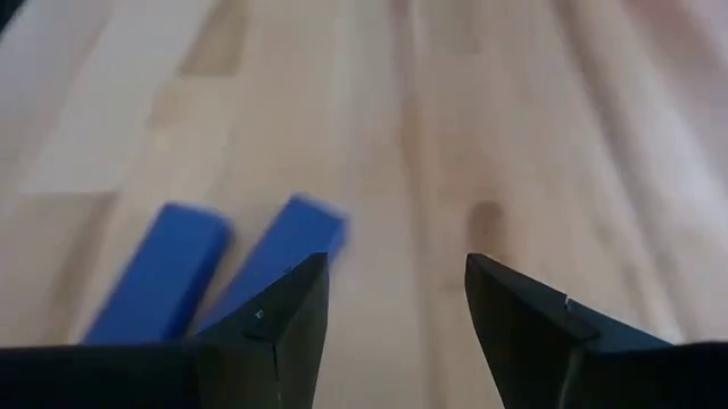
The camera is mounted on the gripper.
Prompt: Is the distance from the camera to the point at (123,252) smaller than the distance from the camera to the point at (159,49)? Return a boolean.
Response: True

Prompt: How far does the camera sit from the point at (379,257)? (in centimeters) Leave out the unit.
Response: 15

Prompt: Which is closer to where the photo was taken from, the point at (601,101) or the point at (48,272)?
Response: point at (48,272)

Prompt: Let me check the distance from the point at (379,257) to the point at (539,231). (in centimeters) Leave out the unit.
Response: 7

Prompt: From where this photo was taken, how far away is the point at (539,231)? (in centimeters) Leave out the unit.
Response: 15

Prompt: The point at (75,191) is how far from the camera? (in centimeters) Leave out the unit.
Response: 16

